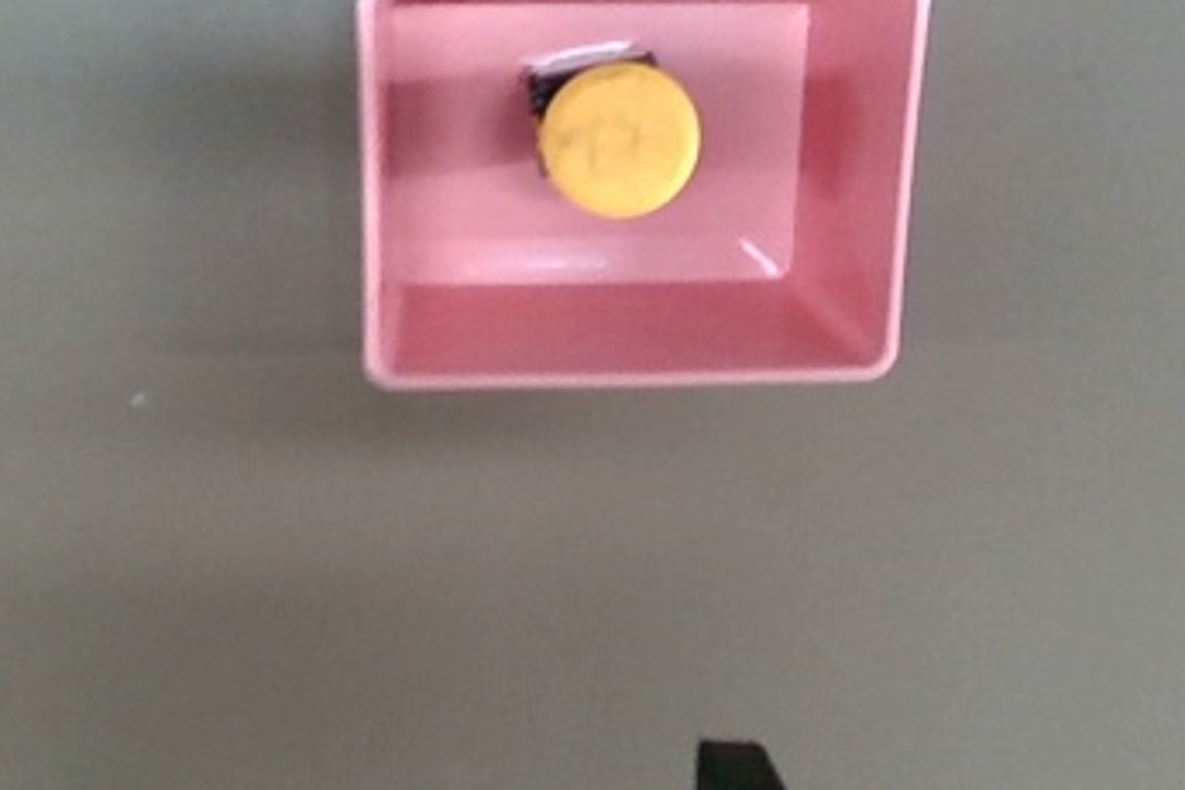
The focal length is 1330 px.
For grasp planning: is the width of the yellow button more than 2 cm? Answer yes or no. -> yes
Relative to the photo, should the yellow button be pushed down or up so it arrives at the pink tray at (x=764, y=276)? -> down
